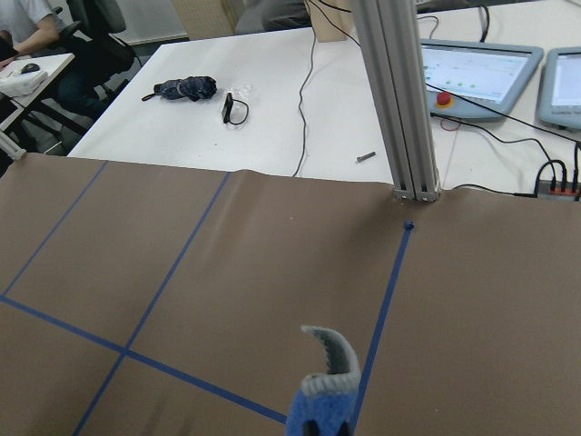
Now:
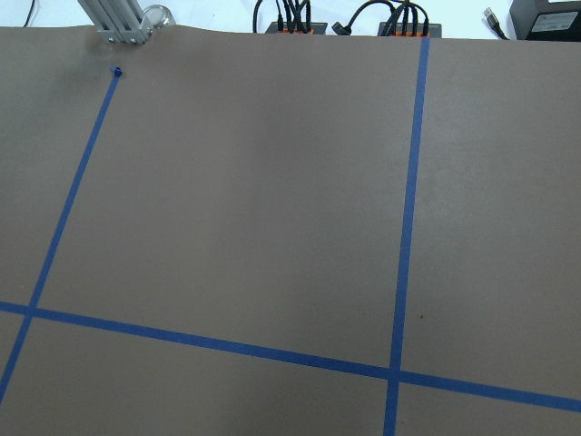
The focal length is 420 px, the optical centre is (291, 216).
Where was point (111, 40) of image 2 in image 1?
[403, 197]
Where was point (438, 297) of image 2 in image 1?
out of view
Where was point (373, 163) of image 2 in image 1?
out of view
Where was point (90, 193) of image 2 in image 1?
[394, 335]
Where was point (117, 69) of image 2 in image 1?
[410, 223]
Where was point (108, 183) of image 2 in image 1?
[411, 329]
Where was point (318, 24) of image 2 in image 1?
out of view
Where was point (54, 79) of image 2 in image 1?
[351, 226]
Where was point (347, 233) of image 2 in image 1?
out of view
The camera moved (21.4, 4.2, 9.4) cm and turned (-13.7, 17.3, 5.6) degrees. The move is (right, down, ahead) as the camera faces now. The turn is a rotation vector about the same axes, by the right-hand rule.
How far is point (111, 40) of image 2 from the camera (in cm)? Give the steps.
Match in image 1: (403, 197)
Lens distortion: small
Corrected for the turn = (403, 197) rotated by (13.7, -17.3, -5.6) degrees = (268, 90)
Shift in x = 268 - 111 = 157 px
Pixels from centre = 268 - 291 = -23 px
Depth = (focal length * move right - pixels from centre * move ahead) / shift = (420 * 21.4 - (-23) * 9.4) / 157 = (8988 - (-216.2)) / 157 = 9204.2 / 157 = 58.6 cm
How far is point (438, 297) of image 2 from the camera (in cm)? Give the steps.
Match in image 1: out of view, so can't triangulate
Depth by eye: about 41.2 cm
